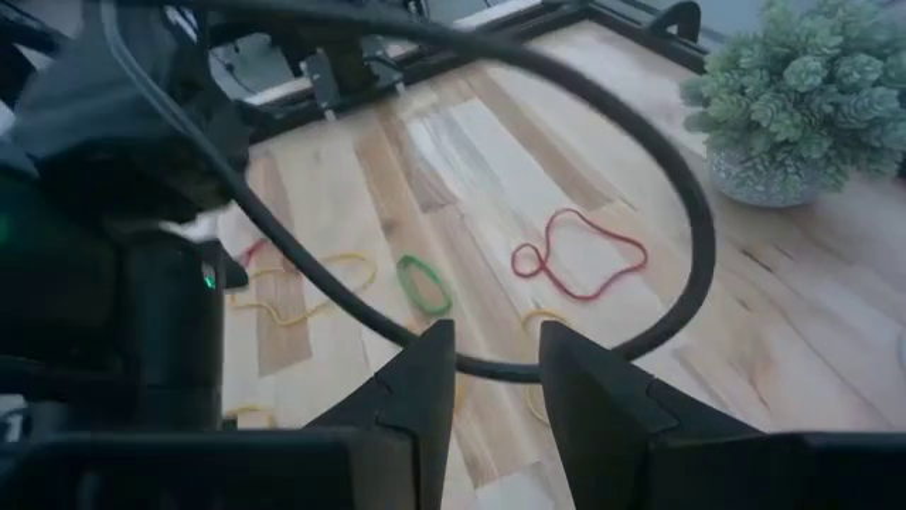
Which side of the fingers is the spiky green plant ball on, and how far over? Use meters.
0.206 right
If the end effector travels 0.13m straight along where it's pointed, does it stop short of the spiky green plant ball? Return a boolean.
true
